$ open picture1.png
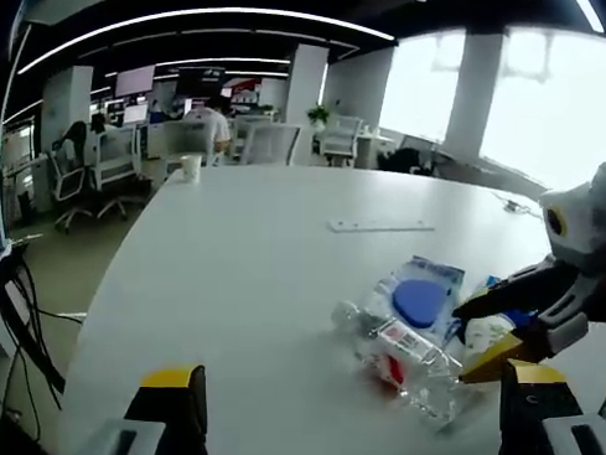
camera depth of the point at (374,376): 0.238 metres.
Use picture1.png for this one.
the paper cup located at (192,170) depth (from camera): 0.780 metres.
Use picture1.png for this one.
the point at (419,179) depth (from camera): 1.173 metres.
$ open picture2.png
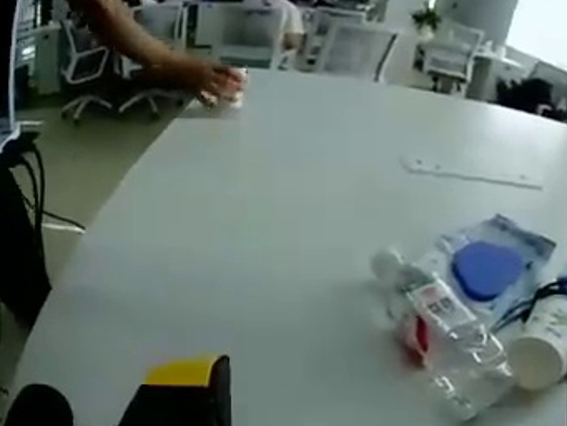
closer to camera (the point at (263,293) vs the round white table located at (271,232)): The point at (263,293).
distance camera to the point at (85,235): 0.393 metres.
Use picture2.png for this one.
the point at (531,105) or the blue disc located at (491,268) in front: The blue disc located at (491,268).
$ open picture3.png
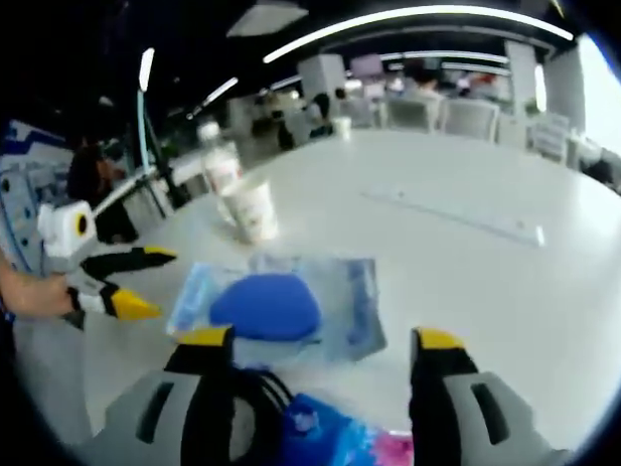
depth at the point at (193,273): 0.223 metres.
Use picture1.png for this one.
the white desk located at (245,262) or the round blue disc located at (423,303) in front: The round blue disc.
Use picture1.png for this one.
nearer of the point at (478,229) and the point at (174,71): The point at (478,229).
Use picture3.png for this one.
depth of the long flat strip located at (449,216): 0.249 metres.
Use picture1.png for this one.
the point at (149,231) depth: 0.491 metres.
